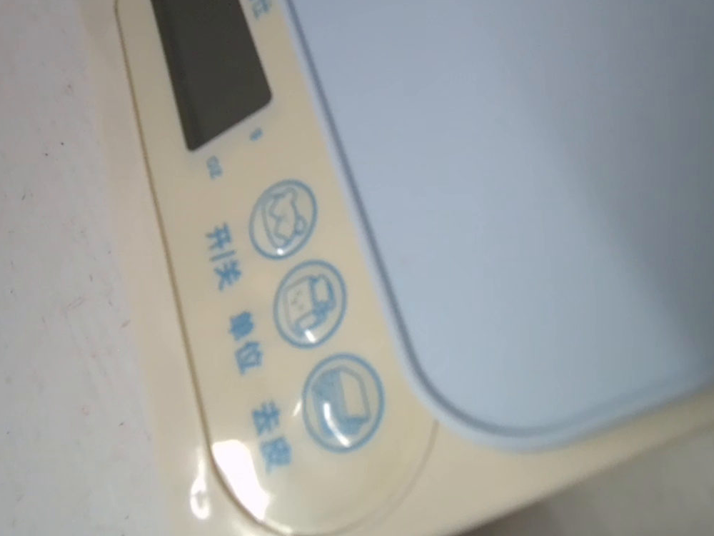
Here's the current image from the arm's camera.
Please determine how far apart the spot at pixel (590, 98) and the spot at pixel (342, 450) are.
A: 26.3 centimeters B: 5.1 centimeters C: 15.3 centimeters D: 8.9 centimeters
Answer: B
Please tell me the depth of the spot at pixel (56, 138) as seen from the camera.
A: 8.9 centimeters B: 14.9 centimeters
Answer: B
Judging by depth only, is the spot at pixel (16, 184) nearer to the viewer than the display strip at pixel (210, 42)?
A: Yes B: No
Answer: B
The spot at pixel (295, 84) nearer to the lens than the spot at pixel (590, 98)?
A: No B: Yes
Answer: A
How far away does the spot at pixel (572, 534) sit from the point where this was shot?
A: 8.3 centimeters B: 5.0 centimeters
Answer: A
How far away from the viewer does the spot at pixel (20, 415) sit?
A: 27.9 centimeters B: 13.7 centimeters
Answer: B
